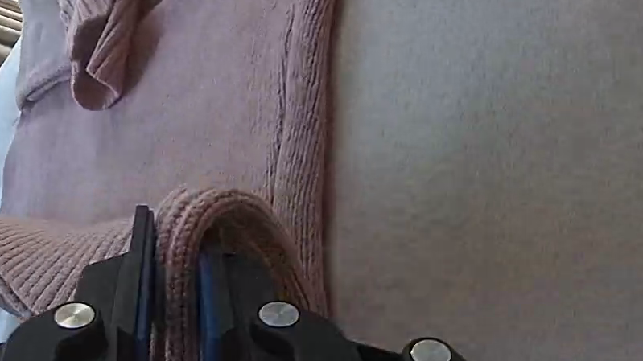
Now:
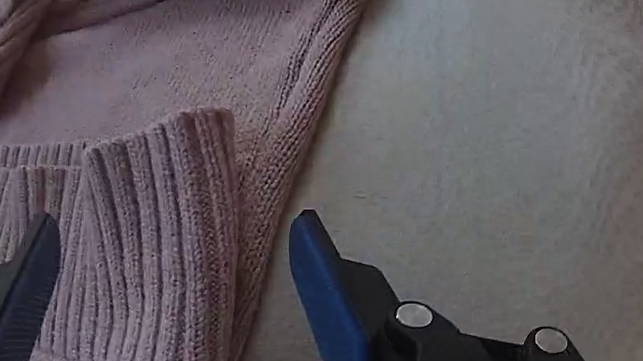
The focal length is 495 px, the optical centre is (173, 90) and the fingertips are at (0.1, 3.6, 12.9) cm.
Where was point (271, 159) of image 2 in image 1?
out of view
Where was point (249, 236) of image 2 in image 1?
[307, 69]
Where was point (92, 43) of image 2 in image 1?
out of view
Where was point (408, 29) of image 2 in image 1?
out of view
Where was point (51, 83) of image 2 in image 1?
[159, 46]
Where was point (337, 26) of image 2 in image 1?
out of view
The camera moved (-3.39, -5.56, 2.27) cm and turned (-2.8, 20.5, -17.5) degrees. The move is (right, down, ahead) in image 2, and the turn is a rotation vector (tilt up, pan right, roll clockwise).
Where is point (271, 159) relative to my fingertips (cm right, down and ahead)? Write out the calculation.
In image 1: out of view, so can't triangulate
Estimated depth ~ 15.0 cm
Right of the camera = (x - centre x) * depth / focal length = (271 - 173) * 15.0 / 495 = 3.0 cm
Down from the camera = (y - centre y) * depth / focal length = (159 - 90) * 15.0 / 495 = 2.1 cm
Offset = (right, down, depth) - fingertips = (3.0, 2.1, 15.0) - (0.1, 3.6, 12.9) = (2.9, -1.5, 2.1) cm
If I closed now, would that point be between the fingertips? no
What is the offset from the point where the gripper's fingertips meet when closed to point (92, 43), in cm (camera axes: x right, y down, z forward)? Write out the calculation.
In image 1: out of view, so can't triangulate
Estimated depth ~ 24.3 cm
Right of the camera = (x - centre x) * depth / focal length = (92 - 173) * 24.3 / 495 = -4.0 cm
Down from the camera = (y - centre y) * depth / focal length = (43 - 90) * 24.3 / 495 = -2.3 cm
Offset = (right, down, depth) - fingertips = (-4.0, -2.3, 24.3) - (0.1, 3.6, 12.9) = (-4.1, -5.9, 11.4) cm
If I closed now, would that point be between the fingertips? no
